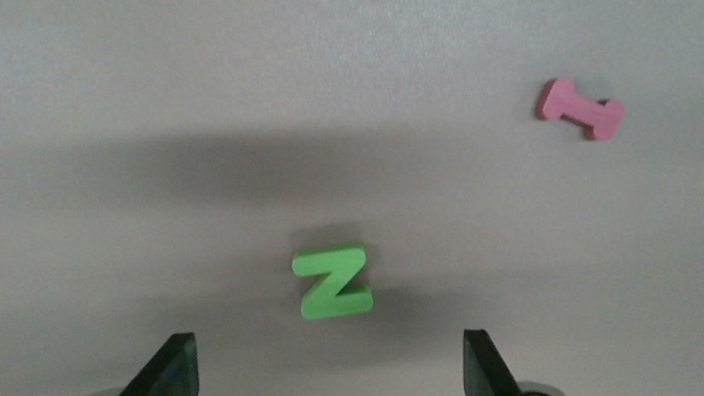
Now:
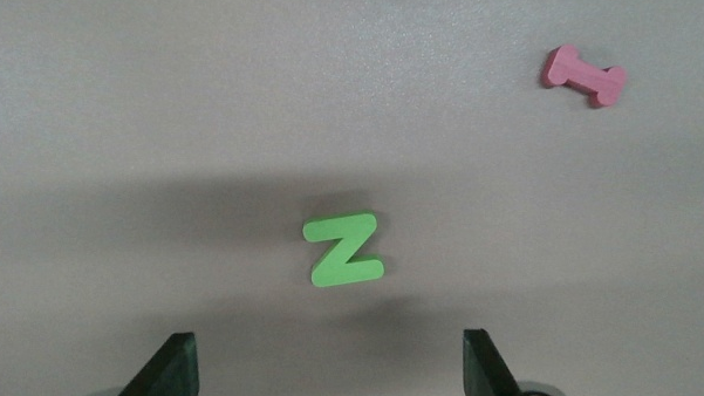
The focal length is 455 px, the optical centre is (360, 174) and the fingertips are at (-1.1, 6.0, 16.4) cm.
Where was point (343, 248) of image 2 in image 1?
[332, 281]
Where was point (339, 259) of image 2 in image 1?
[328, 292]
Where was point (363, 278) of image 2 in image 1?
[353, 310]
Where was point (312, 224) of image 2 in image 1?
[300, 259]
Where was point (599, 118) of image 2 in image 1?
[594, 150]
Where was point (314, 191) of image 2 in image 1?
[304, 220]
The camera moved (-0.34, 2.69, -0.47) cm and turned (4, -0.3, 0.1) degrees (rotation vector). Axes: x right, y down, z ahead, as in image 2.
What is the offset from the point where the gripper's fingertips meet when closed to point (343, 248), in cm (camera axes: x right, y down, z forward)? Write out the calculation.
In image 1: (332, 281)
Lens distortion: small
With the camera's turn undone = (332, 281) rotated by (-4, 0.3, -0.1) degrees = (334, 315)
Parallax in y = 315 - 248 = 67 px
Pixels from centre = 315 - 174 = 141 px
Depth = (focal length × move down - pixels from centre × move ahead) / parallax = (455 × 2.69 - 141 × (-0.47)) / 67 = (1223.95 - (-66.27)) / 67 = 1290.22 / 67 = 19.3 cm
Right of the camera = (x - centre x) × depth / focal length = (343 - 360) × 19.3 / 455 = -0.7 cm
Down from the camera = (y - centre y) × depth / focal length = (248 - 174) × 19.3 / 455 = 3.1 cm
From the fingertips = (right, down, depth) - fingertips = (-0.7, 3.1, 19.3) - (-1.1, 6.0, 16.4) = (0.4, -2.9, 2.9) cm
Between the fingers? no
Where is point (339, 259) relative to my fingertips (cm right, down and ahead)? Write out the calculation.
In image 1: (328, 292)
Lens distortion: small
With the camera's turn undone = (328, 292) rotated by (-4, 0.3, -0.1) degrees = (330, 327)
Parallax in y = 327 - 259 = 68 px
Pixels from centre = 327 - 174 = 153 px
Depth = (focal length × move down - pixels from centre × move ahead) / parallax = (455 × 2.69 - 153 × (-0.47)) / 68 = (1223.95 - (-71.91)) / 68 = 1295.86 / 68 = 19.1 cm
Right of the camera = (x - centre x) × depth / focal length = (339 - 360) × 19.1 / 455 = -0.9 cm
Down from the camera = (y - centre y) × depth / focal length = (259 - 174) × 19.1 / 455 = 3.6 cm
From the fingertips = (right, down, depth) - fingertips = (-0.9, 3.6, 19.1) - (-1.1, 6.0, 16.4) = (0.2, -2.4, 2.7) cm
Between the fingers? no
